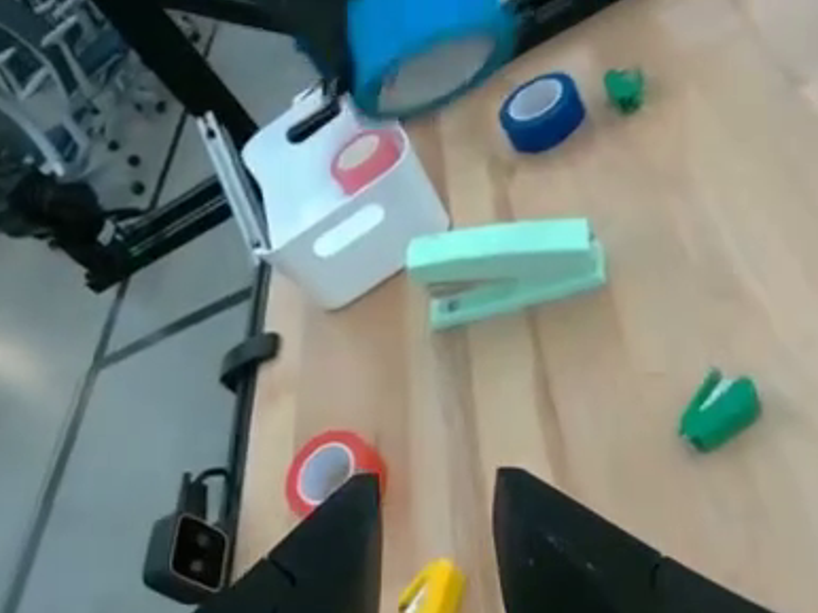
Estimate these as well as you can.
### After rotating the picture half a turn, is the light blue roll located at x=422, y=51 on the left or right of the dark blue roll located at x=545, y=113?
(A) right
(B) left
(A)

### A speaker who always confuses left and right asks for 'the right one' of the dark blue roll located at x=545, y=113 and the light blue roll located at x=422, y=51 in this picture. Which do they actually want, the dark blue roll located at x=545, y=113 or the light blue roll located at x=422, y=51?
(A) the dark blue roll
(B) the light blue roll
(B)

